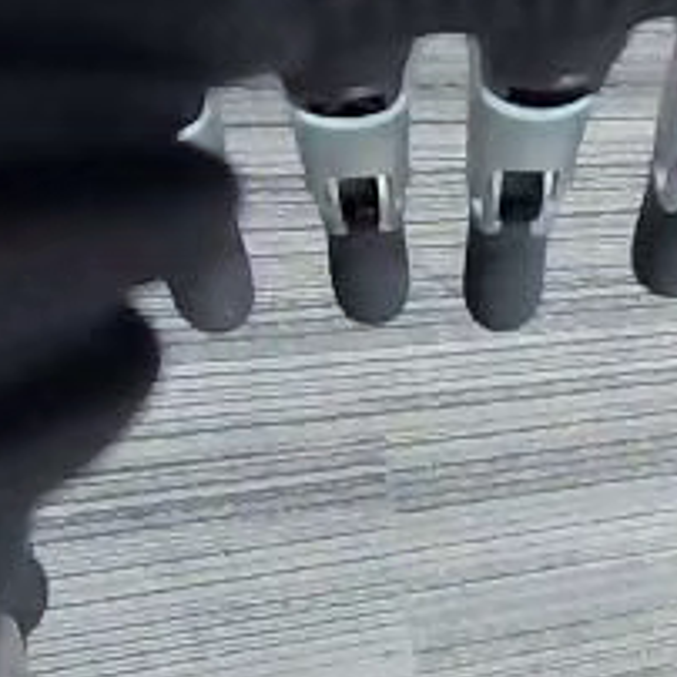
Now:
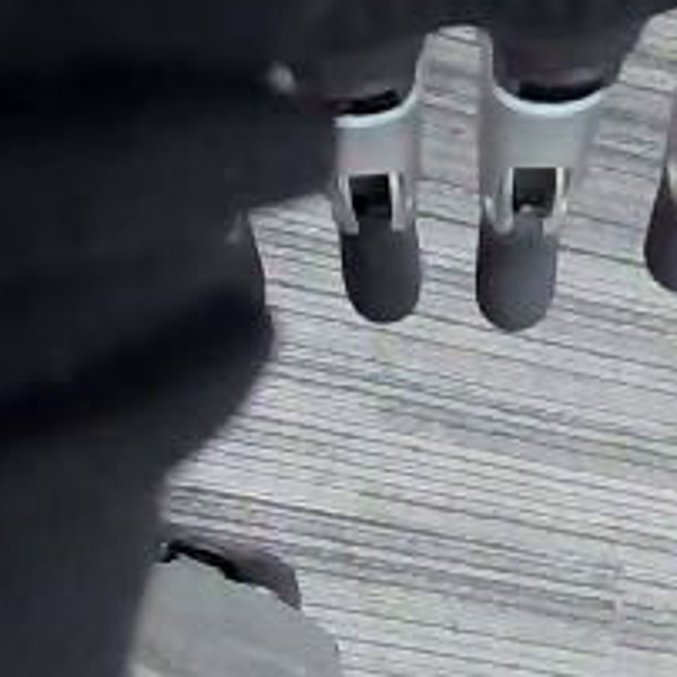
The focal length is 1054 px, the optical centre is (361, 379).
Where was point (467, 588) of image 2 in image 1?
[228, 507]
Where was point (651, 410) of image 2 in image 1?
hidden
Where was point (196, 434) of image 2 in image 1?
on the gripper
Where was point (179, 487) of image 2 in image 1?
out of view
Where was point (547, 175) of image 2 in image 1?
on the gripper
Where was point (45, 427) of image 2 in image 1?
on the gripper
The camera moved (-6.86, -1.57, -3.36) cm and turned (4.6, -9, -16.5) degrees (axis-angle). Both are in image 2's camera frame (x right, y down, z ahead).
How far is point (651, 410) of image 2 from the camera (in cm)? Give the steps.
Same point in image 1: hidden, so can't triangulate
Depth ~ 68.2 cm
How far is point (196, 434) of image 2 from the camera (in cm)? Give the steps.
Same point in image 1: it moves with the camera, so can't triangulate
Depth ~ 6.4 cm
